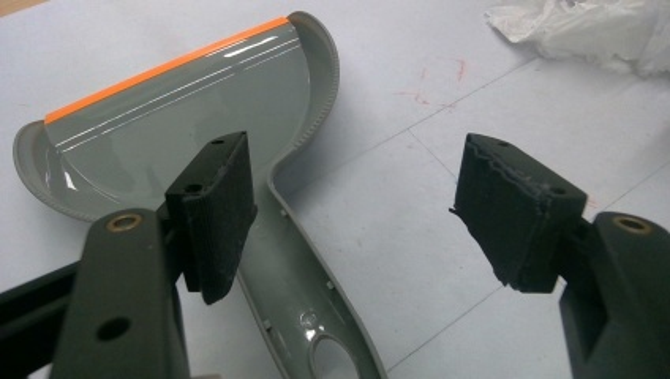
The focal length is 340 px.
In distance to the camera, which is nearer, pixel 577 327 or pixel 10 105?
pixel 577 327

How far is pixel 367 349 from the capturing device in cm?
10.5

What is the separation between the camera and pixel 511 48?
0.225m

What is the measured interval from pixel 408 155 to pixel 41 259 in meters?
0.197

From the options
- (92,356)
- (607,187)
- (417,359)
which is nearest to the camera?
(92,356)

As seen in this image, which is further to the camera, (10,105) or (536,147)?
(10,105)

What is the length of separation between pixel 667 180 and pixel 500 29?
134 millimetres

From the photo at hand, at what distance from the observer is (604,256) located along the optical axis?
6.4cm

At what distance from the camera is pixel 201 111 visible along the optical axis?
21.7cm

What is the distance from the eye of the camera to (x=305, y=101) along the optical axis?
21.3 cm

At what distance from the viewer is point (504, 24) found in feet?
0.765

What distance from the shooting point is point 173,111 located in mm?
218

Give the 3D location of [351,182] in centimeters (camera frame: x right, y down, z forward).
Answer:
(0.9, -0.4, 18.2)

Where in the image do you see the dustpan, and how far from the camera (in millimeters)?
(174,125), 212 millimeters

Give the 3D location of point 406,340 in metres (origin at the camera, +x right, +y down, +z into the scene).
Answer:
(0.029, 0.062, 0.140)

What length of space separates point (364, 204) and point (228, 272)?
0.098 meters

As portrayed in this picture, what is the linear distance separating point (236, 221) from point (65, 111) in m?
0.205

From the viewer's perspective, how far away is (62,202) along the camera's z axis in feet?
0.550
